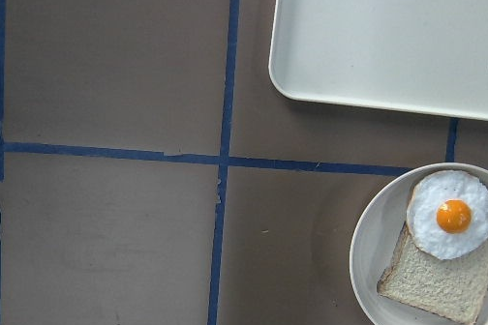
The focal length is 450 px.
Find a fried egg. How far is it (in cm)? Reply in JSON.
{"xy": [451, 208], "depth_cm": 44.9}
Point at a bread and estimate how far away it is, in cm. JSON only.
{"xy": [444, 287], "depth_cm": 47.1}
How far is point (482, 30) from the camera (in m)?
0.460
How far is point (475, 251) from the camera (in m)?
0.468
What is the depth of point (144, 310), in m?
0.496
